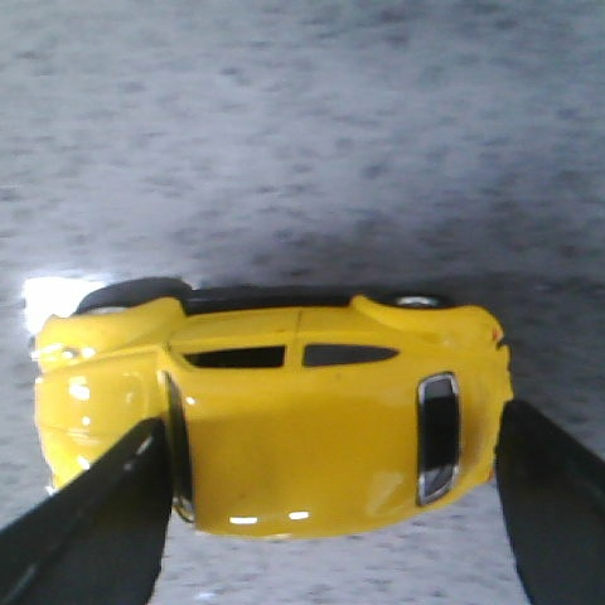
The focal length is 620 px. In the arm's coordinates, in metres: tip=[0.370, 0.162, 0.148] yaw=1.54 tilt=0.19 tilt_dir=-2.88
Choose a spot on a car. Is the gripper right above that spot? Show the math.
Car: at (323, 410)
Spot straight below the gripper: (344, 458)
Offset right in the image: about -0.003 m
Offset up in the image: about 0.013 m
Image right, in the arm's axes = (cos(yaw), sin(yaw)) = (cos(1.54), sin(1.54)) = (0.031, 1.000)
Image up, in the arm's axes = (-sin(yaw), cos(yaw)) = (-1.000, 0.031)
Move = offset right * image right + offset up * image up = -0.003 * (0.031, 1.000) + 0.013 * (-1.000, 0.031) = (-0.013, -0.003) m
Goal = tip + move = (0.370, 0.162) + (-0.013, -0.003) = (0.357, 0.159) m
Length of the move = sqrt((-0.013)^2 + (-0.003)^2) = 0.013 m
Lined up (within 0.02 m)? 0.013 < 0.02, so yes
